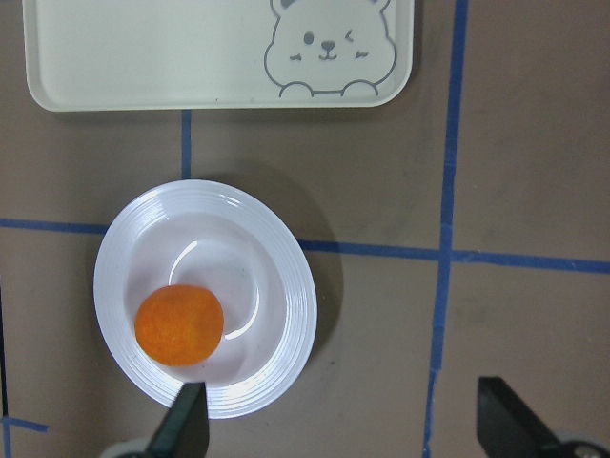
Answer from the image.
Would panning the wrist camera slightly left bring the tray at column 109, row 54 nearer the image centre?
[A] yes
[B] no
[A]

Which way should the camera pan to push the orange at column 178, row 319 further from the centre of the view, right or left?
[A] right
[B] left
[A]

Within the frame, could more equal-width items be lined up side by side to the left of the orange at column 178, row 319 than to its right?
[A] yes
[B] no
[B]

